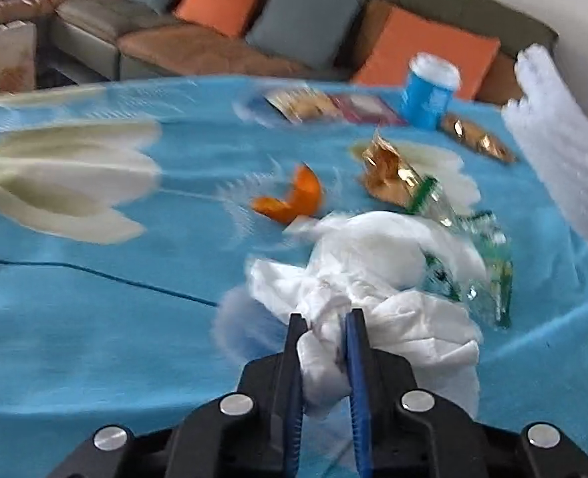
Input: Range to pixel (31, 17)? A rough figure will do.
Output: 163 centimeters or so.
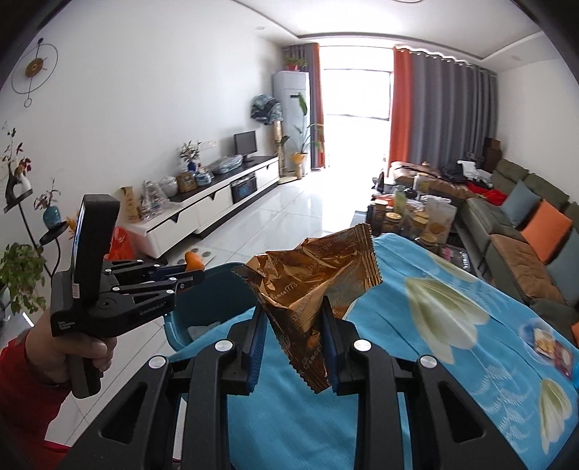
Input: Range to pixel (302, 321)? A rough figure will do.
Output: 10 centimeters or so.
